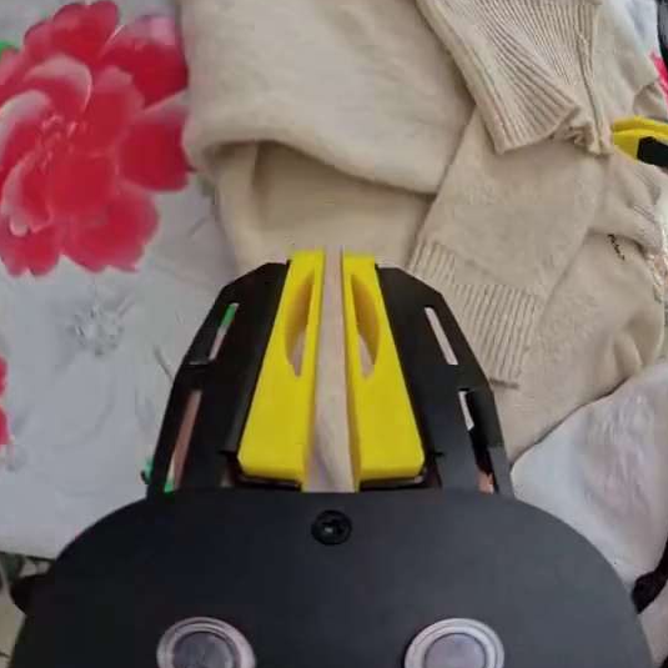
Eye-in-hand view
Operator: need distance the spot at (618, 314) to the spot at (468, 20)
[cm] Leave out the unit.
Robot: 30.2
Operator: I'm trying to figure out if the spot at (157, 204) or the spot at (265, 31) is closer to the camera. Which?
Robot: spot at (265, 31)
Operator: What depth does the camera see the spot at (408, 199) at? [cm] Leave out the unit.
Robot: 21.8
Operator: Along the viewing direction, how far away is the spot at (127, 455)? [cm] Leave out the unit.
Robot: 21.1
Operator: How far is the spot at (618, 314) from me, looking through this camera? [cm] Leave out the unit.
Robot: 27.7
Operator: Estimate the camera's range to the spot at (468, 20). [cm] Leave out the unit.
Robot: 18.6
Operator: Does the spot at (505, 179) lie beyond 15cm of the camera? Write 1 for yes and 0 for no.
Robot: 1
